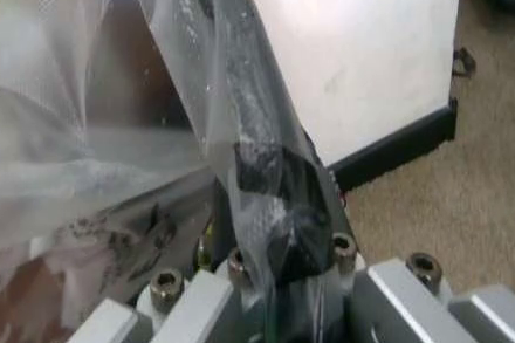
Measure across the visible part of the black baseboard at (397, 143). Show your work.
Physical size ≈ 5.0 cm
Opposite edges: (392, 133), (408, 162)
Size in pixels = √((408 - 392)² + (162 - 133)²) = 33 px
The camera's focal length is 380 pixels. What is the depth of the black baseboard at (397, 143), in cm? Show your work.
Distance from the camera = focal length · physical size / size in pixels = 380 · 5.0 / 33 = 57.6 cm
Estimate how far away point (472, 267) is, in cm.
46.9
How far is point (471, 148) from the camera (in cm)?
56.3
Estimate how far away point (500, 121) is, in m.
0.57
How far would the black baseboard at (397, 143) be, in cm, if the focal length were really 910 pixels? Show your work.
Distance from the camera = focal length · physical size / size in pixels = 910 · 5.0 / 33 = 137.9 cm
